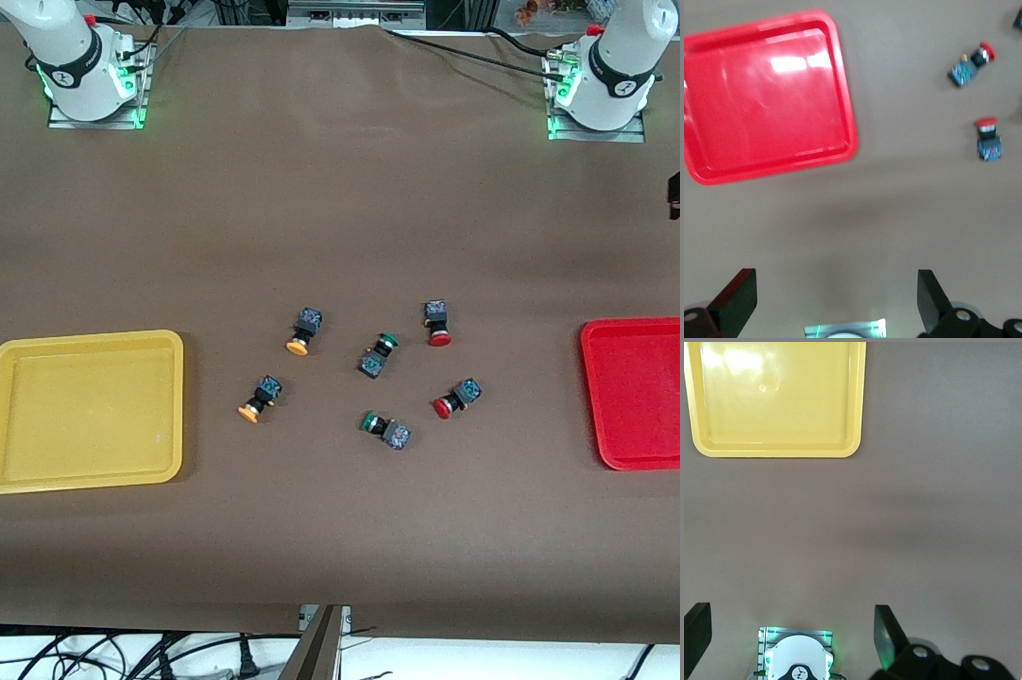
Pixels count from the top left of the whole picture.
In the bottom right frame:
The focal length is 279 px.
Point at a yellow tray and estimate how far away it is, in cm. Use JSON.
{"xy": [772, 393], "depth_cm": 54.9}
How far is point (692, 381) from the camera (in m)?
0.516
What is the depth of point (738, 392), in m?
0.547
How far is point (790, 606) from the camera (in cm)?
71.2
